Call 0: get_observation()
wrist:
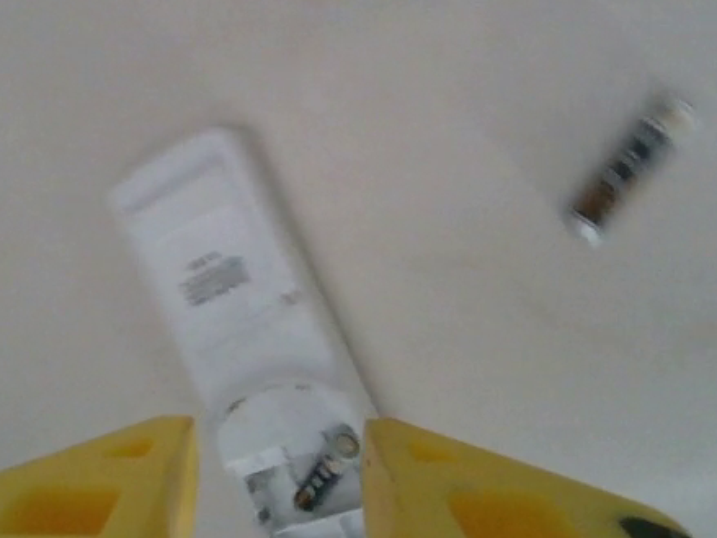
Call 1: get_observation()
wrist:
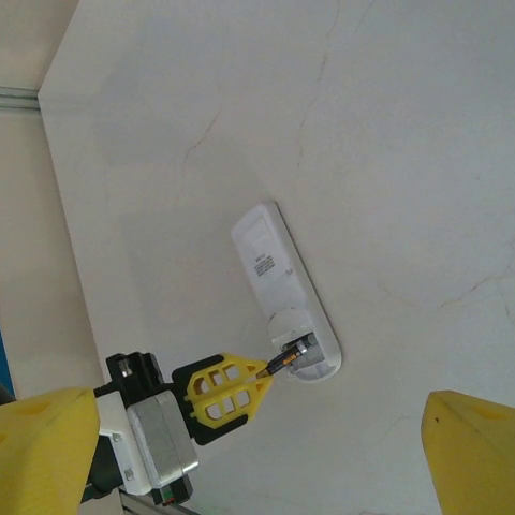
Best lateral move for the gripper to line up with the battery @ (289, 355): right.
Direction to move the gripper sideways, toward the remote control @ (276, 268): right.
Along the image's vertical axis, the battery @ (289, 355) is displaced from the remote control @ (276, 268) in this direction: down.
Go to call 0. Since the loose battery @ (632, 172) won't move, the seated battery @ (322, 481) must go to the right in the image to meet it.
